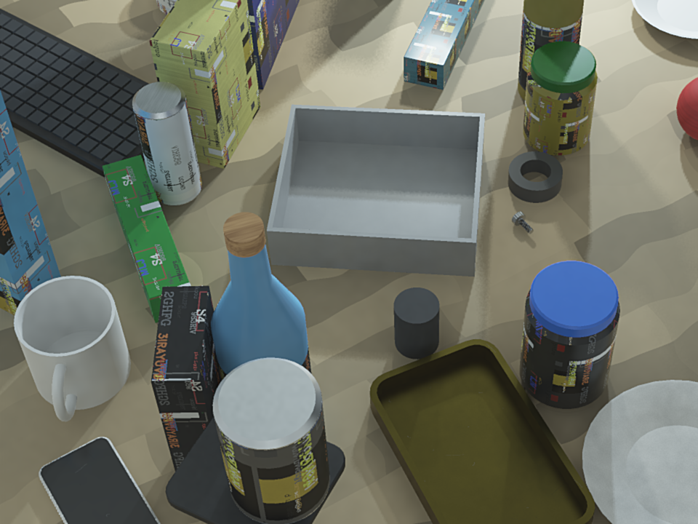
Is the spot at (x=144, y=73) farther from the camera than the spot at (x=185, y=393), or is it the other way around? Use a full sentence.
Between the spot at (x=185, y=393) and the spot at (x=144, y=73), the one that lies farther from the camera is the spot at (x=144, y=73).
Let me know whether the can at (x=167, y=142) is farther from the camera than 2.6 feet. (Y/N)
Y.
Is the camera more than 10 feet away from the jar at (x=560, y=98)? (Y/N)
N.
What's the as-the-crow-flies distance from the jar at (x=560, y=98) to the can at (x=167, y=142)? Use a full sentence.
The jar at (x=560, y=98) and the can at (x=167, y=142) are 1.3 feet apart.
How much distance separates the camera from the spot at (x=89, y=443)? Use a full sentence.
In camera coordinates, the spot at (x=89, y=443) has a depth of 4.1 feet.
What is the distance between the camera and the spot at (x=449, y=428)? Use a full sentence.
The distance from the camera to the spot at (x=449, y=428) comes out to 4.1 feet.
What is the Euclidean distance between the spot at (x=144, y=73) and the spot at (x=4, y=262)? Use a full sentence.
The real-world distance between the spot at (x=144, y=73) and the spot at (x=4, y=262) is approximately 1.2 feet.
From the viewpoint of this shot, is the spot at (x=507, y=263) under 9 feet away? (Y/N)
Y.
